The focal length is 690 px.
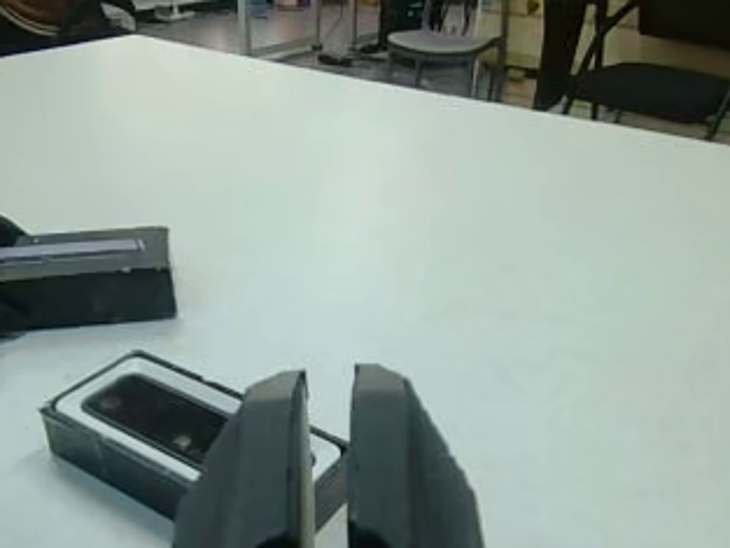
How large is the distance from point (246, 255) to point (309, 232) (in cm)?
5.4

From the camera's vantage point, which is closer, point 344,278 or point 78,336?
point 78,336

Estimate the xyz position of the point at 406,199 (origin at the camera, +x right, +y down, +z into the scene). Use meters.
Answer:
(0.029, -0.051, 0.507)

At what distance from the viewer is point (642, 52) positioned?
266.5 centimetres

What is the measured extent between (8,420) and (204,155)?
349 mm

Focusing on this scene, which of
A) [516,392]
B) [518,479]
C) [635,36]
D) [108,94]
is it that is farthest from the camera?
[635,36]

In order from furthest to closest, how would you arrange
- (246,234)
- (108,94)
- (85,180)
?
(108,94) → (85,180) → (246,234)

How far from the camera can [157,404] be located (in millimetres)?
238

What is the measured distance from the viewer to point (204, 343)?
314mm

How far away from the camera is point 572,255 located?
0.43 metres

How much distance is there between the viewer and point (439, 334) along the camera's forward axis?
0.34 meters

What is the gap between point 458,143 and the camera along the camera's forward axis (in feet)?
2.13

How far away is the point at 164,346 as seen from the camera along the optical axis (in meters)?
0.31

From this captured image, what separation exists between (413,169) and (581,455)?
1.155 ft

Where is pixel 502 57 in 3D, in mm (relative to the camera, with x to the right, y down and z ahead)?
(535, -830, 2976)

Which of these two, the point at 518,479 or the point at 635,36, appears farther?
the point at 635,36

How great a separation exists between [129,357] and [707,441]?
22.9 cm

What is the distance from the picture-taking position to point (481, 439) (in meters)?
0.26

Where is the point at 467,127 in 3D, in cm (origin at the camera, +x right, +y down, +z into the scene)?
(9.5, -13.3, 69.3)

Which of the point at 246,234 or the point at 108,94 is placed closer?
the point at 246,234

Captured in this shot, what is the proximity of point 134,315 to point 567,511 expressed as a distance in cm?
21.6

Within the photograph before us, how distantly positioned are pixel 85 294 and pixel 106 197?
17.5 cm

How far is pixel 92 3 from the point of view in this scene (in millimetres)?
2351
